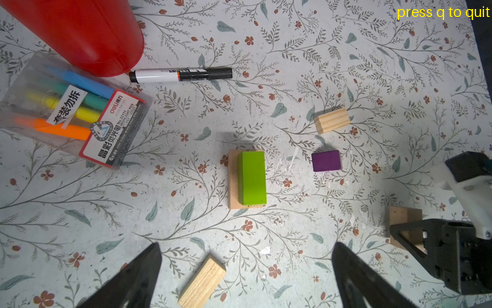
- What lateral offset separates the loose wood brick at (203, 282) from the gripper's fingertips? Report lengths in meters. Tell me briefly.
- For the loose wood brick at (203, 282): 0.054m left.
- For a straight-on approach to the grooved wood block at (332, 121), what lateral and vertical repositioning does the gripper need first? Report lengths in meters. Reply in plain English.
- Needs 0.152m right and 0.001m up to point at the grooved wood block at (332, 121).
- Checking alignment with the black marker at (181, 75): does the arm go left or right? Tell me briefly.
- I'm going with left.
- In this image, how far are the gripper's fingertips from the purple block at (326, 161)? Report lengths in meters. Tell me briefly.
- About 0.234m straight-line.
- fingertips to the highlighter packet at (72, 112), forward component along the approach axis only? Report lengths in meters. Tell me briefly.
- Approx. 0.154m.
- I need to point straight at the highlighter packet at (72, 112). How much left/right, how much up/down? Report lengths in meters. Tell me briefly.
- 0.213m left and 0.035m up.
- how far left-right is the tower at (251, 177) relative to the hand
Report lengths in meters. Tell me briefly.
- It comes to 0.009m right.
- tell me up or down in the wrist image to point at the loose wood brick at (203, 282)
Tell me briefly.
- Shift down.
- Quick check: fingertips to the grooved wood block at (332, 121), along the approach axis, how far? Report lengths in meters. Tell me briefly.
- 0.228m ahead.
